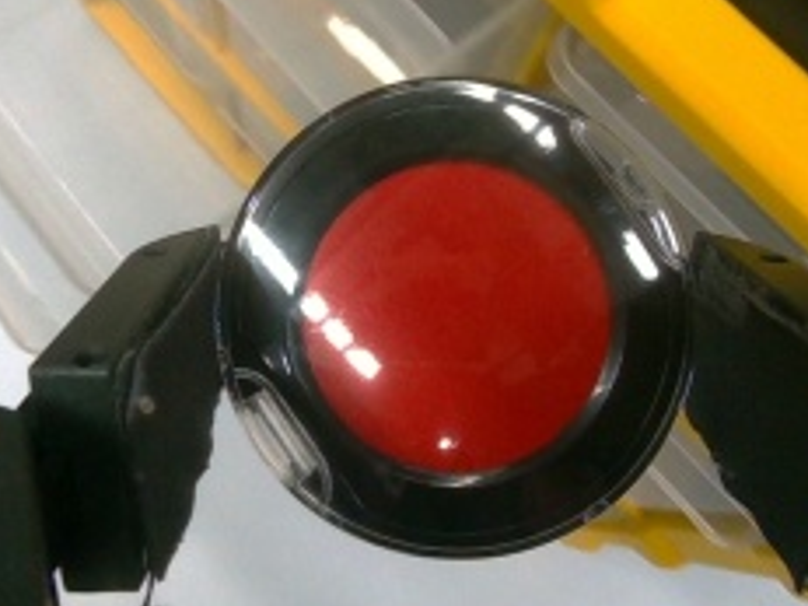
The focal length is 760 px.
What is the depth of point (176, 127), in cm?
43.1
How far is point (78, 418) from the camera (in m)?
0.067
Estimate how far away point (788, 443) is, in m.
0.074
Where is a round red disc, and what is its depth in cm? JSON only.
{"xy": [459, 313], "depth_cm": 8.3}
